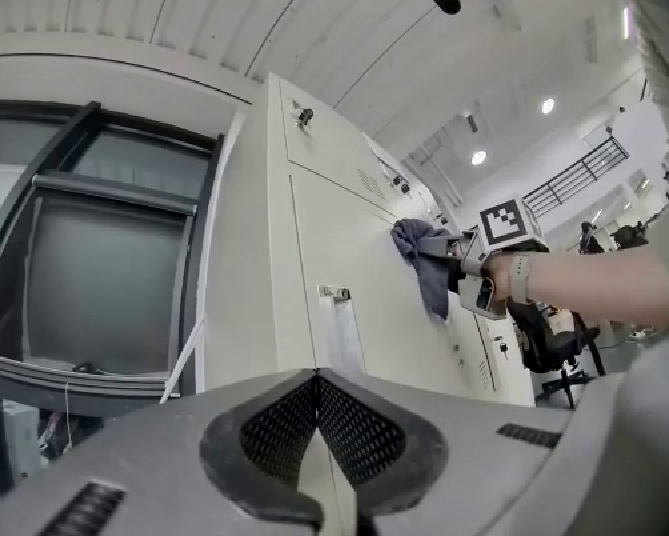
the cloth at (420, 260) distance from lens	34.9 centimetres
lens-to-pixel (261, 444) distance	5.7 centimetres
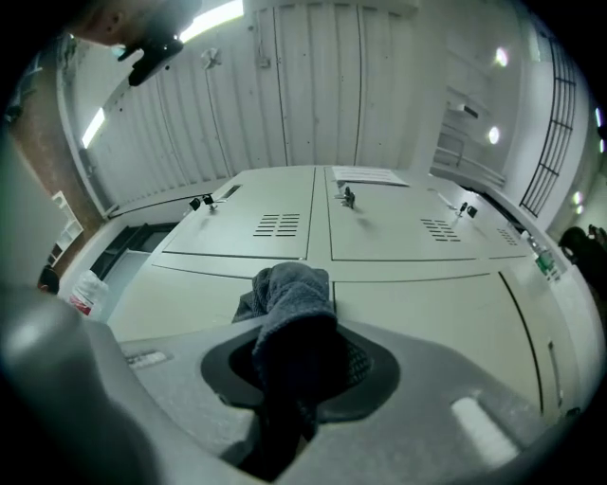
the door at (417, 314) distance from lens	11.3 centimetres
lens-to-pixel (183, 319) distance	11.7 centimetres
